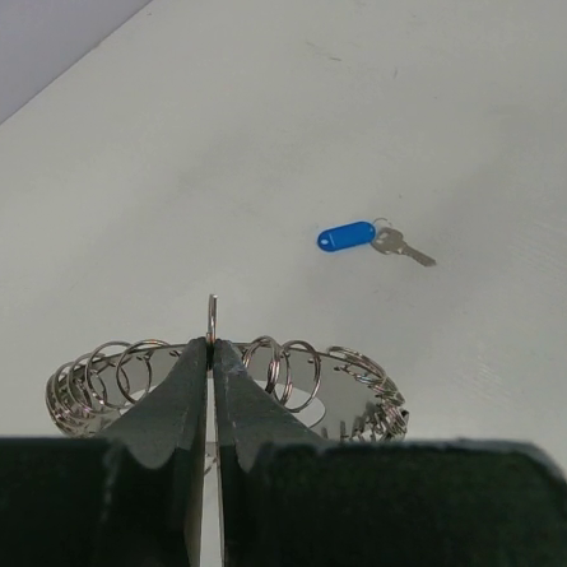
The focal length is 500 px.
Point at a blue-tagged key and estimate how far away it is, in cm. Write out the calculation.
Pixel: (358, 233)
Endpoints: (317, 243), (374, 229)
Size in the image = sqrt((374 - 317)**2 + (243 - 229)**2) = 59 px
True size ~ 4.9 cm
Distance = focal length * true size / size in the image = 500 * 4.9 / 59 = 41.5 cm
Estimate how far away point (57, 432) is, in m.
0.384
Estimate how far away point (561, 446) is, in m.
0.315
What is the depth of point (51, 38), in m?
0.597
